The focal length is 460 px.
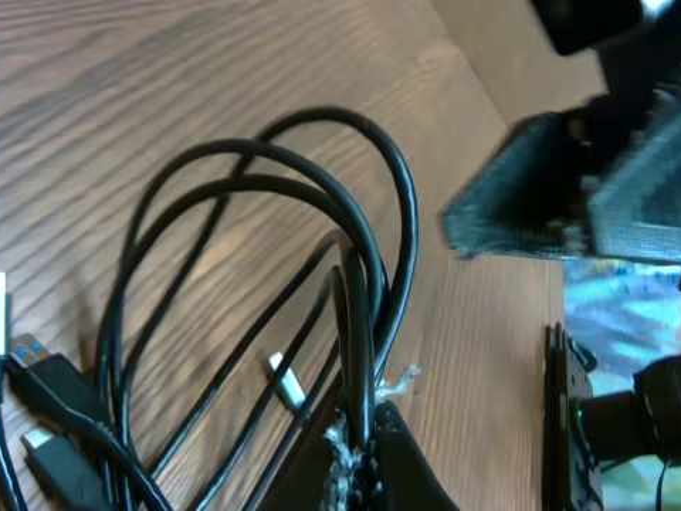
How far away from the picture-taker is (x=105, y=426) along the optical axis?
6.61 inches

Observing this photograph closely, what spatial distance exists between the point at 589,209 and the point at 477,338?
1.118 feet

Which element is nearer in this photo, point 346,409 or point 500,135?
point 346,409

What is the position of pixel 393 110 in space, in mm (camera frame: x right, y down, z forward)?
(58, -156, 493)

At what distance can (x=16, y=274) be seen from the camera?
0.584ft

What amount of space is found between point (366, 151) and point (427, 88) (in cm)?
24.1

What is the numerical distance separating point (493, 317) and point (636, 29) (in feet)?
1.166

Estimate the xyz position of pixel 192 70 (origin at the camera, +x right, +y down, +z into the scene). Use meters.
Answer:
(-0.091, -0.114, 0.290)

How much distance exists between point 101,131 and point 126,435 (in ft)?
0.461

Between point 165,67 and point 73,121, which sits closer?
point 73,121

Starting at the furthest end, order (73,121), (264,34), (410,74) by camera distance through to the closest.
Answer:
(410,74) > (264,34) > (73,121)

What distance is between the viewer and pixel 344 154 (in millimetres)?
382

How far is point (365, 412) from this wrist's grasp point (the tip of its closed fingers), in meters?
0.018

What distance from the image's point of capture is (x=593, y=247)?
11.2 cm

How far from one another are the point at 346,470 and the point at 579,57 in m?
0.872

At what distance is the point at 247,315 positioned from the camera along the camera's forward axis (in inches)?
9.76

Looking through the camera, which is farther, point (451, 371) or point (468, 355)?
point (468, 355)

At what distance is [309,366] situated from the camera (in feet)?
0.872

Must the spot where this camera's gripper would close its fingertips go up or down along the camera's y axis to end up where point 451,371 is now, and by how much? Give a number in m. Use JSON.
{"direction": "down", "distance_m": 0.062}

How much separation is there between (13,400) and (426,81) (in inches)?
22.38

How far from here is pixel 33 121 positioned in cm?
20.5

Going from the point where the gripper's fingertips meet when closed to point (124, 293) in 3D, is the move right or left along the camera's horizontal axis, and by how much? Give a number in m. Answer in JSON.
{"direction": "left", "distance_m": 0.094}

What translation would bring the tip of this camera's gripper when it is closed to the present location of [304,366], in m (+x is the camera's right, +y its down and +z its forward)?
(-0.025, 0.029, 0.167)

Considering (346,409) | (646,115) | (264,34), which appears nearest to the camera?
(346,409)

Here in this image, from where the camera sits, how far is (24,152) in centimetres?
19.7

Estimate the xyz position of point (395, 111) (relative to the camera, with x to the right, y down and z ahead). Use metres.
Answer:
(0.059, -0.154, 0.492)

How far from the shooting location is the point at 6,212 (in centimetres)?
18.4
